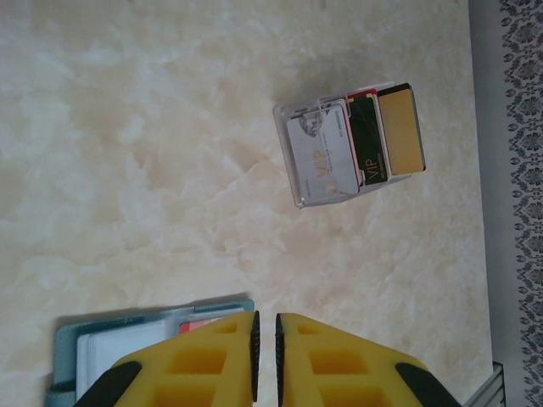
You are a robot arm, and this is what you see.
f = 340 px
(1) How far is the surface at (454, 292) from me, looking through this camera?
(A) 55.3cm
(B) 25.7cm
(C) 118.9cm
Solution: A
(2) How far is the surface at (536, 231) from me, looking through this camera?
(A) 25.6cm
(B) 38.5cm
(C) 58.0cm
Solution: C
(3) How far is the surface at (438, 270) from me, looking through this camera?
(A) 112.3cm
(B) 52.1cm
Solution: B
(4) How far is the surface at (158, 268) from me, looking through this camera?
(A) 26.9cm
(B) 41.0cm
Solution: A
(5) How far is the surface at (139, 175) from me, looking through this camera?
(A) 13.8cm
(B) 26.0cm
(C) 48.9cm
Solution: B
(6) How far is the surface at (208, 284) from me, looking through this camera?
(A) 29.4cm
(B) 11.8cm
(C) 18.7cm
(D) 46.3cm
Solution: A
